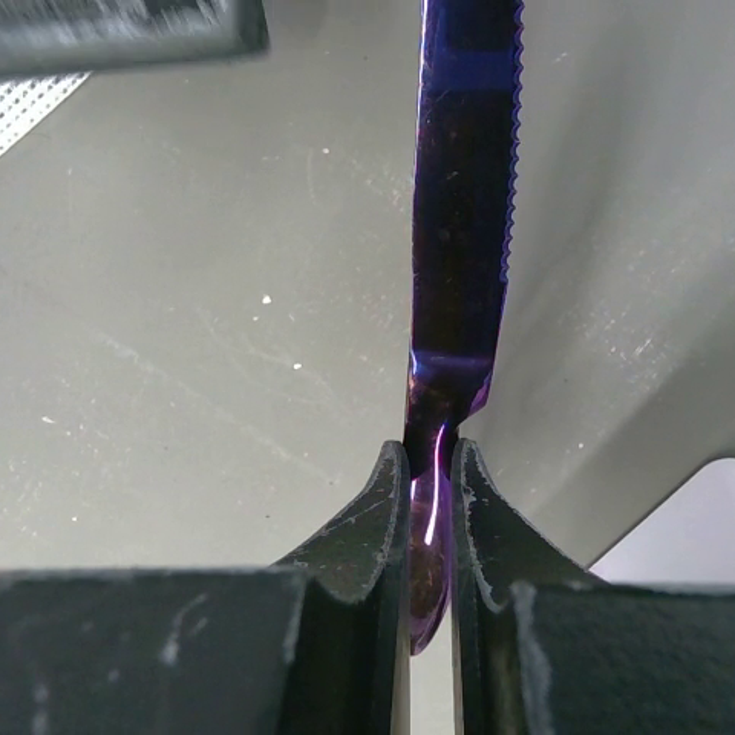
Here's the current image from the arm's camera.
I need to move sideways to line up with the dark blue-violet metallic knife at pixel [470, 37], and the move is 0.7 centimetres to the right.
